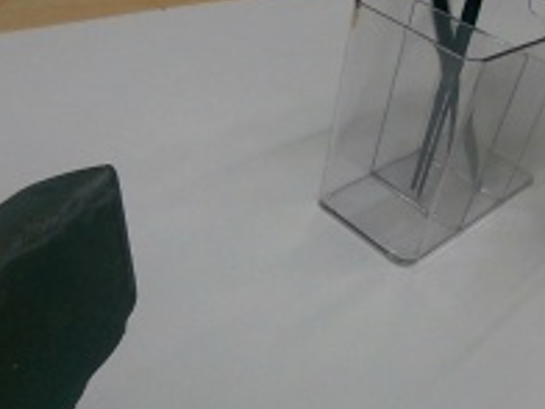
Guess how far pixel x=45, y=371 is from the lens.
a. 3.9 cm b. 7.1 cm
b
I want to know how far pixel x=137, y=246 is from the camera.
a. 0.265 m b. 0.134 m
a
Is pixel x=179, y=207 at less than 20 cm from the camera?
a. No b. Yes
a
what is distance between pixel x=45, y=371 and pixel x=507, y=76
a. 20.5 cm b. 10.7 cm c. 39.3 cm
a
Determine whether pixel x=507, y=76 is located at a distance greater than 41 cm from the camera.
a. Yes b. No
b
